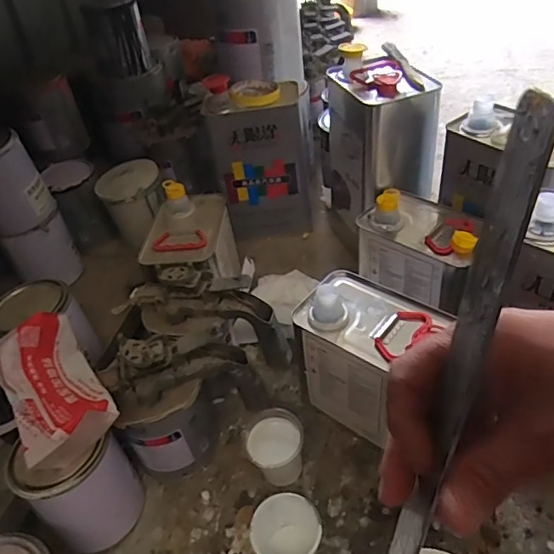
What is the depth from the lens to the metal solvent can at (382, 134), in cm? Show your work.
Opposite edges: (362, 61), (354, 249)
Real size across the line of sight ≈ 29.8 cm
Size in the image = √((362 − 354)² + (249 − 61)²) = 188 px
Focal length ≈ 500 px
Distance from the camera = focal length × real size / size in the image = 500 × 29.8 / 188 = 79.3 cm
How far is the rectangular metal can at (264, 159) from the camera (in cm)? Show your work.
Opposite edges: (278, 82), (278, 234)
Real size across the line of sight ≈ 27.4 cm
Size in the image = 234 − 82 = 152 px
Distance from the camera = focal length × real size / size in the image = 500 × 27.4 / 152 = 90.1 cm
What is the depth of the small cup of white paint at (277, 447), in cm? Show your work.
Opposite edges: (276, 407), (276, 486)
Real size across the line of sight ≈ 9.4 cm
Size in the image = 486 − 407 = 79 px
Distance from the camera = focal length × real size / size in the image = 500 × 9.4 / 79 = 59.5 cm
